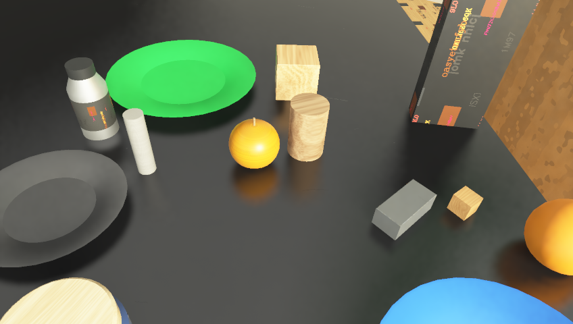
Question: Does the camera see the cylinder @ 139,140 from a shorter distance than the cube @ 296,70?
Answer: yep

Question: How far into the scene is point 267,44, counting from the camera? No need to be exact.
Answer: 28 in

Question: distance camera point 66,114
No need to be exact.
Answer: 21 in

